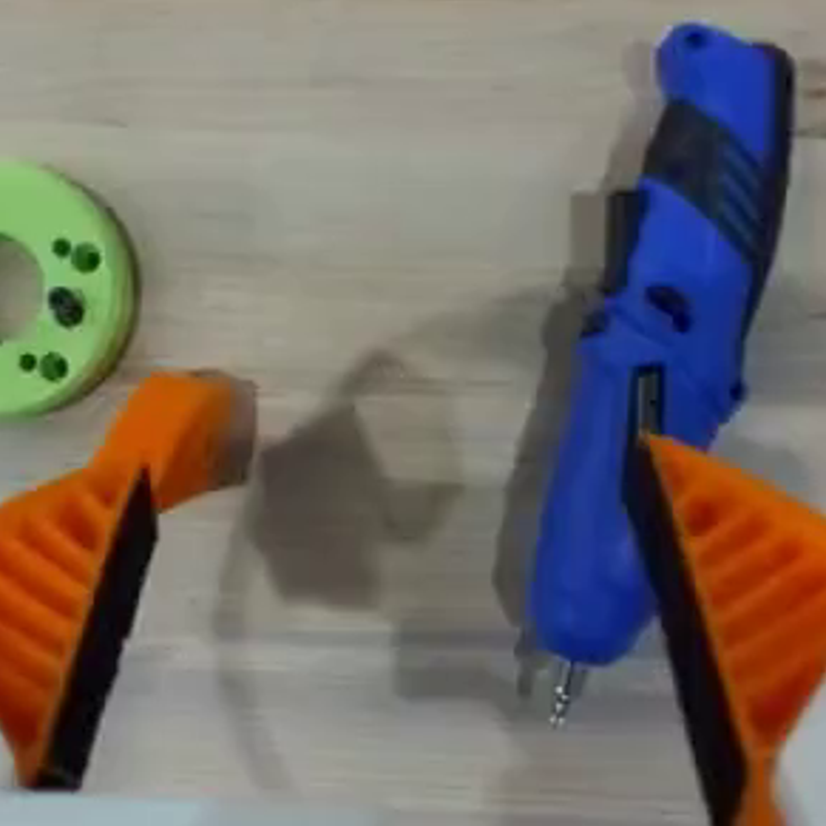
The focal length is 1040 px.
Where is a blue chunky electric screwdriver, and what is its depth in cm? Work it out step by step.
Pixel: (691, 222)
Opposite edges: (576, 361), (740, 398)
Size in the image = sqrt((740 - 576)^2 + (398 - 361)^2) = 168 px
Physical size: about 5.3 cm
Depth = focal length * physical size / size in the image = 1040 * 5.3 / 168 = 32.8 cm
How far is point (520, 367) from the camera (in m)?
0.362
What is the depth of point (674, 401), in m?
0.319
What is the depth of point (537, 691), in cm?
36.6
